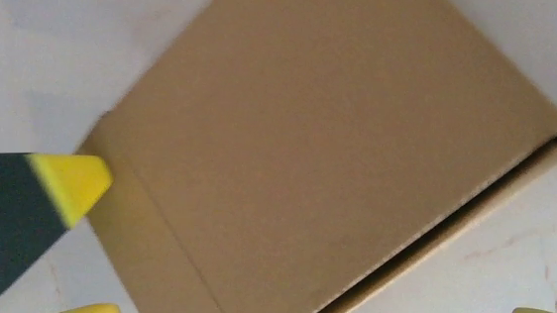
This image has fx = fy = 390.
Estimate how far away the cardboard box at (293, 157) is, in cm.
17.4
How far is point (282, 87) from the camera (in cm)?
17.0
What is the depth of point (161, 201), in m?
0.19
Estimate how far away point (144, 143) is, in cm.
19.4
